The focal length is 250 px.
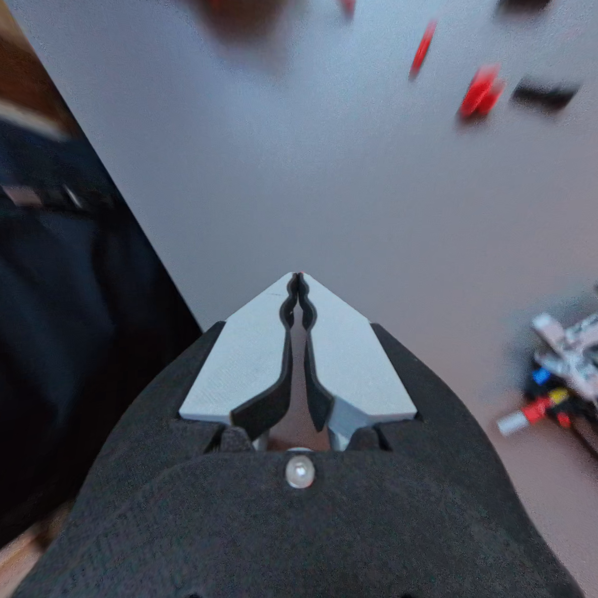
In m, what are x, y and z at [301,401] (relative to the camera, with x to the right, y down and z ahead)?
(0.002, 0.078, 0.190)

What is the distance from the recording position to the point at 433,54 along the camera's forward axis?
129 millimetres

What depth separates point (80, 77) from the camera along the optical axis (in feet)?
0.570

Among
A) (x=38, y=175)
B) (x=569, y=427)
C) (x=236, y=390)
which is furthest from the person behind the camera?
(x=38, y=175)

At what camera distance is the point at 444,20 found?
0.125 meters

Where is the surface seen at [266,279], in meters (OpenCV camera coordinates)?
(-0.023, -0.014, 0.177)

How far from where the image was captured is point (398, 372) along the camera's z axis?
7.6cm

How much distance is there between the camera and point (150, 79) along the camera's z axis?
164 mm

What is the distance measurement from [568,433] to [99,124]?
37.0cm

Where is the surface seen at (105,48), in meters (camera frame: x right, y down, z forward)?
(-0.127, -0.165, 0.165)

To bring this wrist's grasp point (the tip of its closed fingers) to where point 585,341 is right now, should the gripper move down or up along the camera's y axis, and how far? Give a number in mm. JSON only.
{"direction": "down", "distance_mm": 35}

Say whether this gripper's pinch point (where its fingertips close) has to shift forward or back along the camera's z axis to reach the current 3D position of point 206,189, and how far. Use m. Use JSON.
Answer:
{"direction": "forward", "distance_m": 0.020}

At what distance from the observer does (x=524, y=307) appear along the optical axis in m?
0.145

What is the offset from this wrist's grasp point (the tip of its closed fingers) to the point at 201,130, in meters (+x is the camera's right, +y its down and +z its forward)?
(-0.064, -0.096, 0.012)

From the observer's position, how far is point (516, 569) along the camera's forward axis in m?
0.039

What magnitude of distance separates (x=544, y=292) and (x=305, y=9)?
20.5 centimetres

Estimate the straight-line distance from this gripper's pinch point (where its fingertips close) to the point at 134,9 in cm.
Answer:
19.5

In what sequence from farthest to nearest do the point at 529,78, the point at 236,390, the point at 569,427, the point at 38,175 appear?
the point at 38,175
the point at 569,427
the point at 529,78
the point at 236,390

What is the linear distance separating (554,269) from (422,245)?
0.069m

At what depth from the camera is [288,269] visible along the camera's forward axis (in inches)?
6.78

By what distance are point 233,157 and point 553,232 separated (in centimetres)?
19.0

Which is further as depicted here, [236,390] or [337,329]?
[337,329]

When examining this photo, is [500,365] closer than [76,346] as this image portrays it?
Yes

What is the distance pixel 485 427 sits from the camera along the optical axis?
0.163 m

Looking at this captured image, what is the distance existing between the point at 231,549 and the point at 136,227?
0.771 ft

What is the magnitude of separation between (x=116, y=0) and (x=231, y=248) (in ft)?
0.545

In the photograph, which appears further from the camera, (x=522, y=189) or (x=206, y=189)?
(x=206, y=189)
